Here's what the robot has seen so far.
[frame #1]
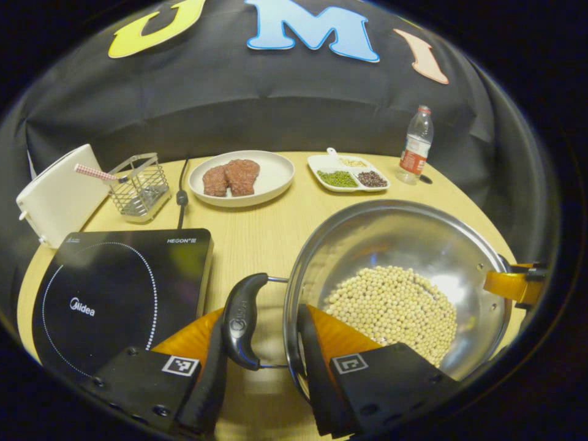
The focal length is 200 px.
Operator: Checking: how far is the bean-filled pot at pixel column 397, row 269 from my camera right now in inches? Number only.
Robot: 8.1
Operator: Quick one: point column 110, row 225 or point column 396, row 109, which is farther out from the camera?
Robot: point column 396, row 109
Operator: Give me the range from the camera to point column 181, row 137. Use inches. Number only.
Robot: 15.1
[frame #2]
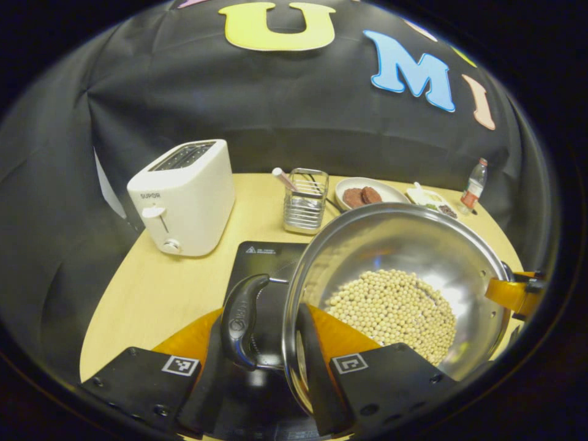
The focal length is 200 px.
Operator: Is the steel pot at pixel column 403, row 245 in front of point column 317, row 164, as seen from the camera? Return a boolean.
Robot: True
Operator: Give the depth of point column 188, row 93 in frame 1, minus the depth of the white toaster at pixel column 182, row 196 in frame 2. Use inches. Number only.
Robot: 3.0
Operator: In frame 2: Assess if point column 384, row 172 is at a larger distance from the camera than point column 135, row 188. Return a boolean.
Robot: True
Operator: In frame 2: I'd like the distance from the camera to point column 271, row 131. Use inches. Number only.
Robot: 18.5
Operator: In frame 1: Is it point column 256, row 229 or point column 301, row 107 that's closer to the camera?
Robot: point column 256, row 229
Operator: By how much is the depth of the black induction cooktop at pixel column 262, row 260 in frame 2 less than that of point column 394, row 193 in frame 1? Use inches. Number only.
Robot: 3.6
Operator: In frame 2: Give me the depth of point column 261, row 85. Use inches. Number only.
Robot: 14.9
